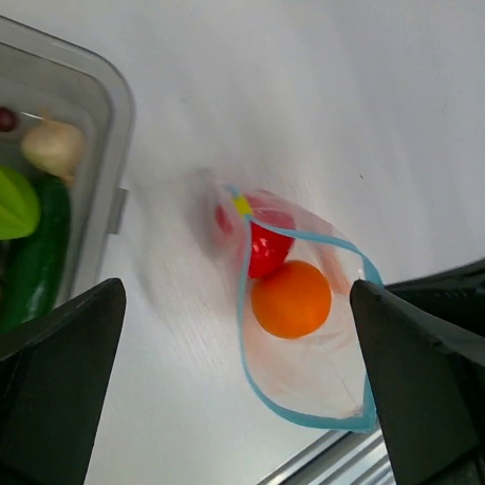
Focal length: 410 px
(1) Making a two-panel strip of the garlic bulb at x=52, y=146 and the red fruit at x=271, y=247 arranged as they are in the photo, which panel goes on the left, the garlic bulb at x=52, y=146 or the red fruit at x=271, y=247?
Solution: the garlic bulb
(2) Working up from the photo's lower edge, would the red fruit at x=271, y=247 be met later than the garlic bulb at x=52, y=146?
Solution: no
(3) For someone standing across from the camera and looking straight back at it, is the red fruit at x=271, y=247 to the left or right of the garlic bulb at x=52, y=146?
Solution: left
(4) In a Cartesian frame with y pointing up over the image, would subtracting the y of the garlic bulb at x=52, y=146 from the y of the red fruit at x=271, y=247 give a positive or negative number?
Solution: negative
